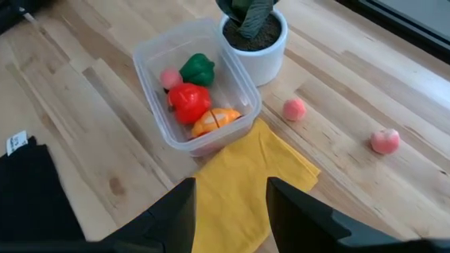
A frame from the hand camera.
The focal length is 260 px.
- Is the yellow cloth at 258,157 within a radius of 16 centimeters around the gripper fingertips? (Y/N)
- N.
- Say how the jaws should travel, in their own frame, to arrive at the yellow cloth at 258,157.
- 5.4 centimeters to the right, 8.5 centimeters down and 22.5 centimeters forward.
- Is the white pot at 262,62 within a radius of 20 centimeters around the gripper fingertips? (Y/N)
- N.
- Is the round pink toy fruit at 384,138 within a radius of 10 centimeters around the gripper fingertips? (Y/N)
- N.
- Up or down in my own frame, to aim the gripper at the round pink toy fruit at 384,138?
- Down.
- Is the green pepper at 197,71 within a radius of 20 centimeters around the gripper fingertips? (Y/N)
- N.
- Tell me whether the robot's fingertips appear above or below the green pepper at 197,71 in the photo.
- Below.
